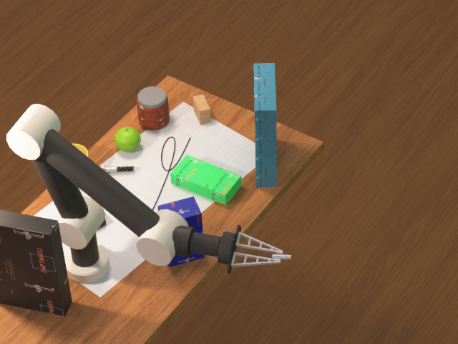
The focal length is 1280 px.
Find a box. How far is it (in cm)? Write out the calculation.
Pixel: (206, 180)
Opposite edges: (176, 167), (236, 191)
Size in the image = sqrt((236 - 176)^2 + (191 - 167)^2) = 65 px
Actual size ≈ 18.2 cm
Depth = focal length * actual size / size in the image = 1280 * 18.2 / 65 = 358.4 cm
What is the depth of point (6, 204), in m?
4.646
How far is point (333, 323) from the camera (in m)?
4.218
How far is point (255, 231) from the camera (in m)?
4.521
